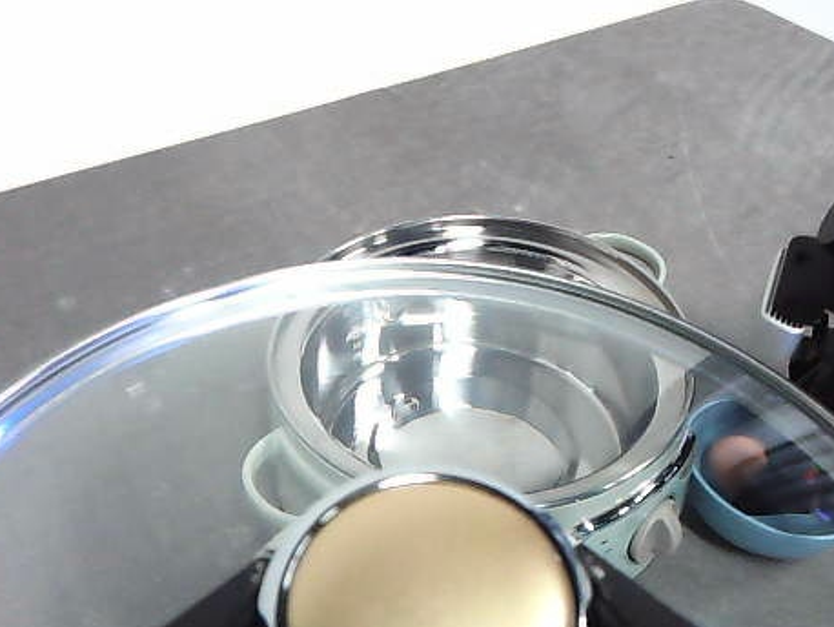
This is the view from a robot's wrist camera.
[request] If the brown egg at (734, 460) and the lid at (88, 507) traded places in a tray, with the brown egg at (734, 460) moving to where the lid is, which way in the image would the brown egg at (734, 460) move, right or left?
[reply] left
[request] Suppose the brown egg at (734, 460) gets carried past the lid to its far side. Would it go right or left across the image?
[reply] left
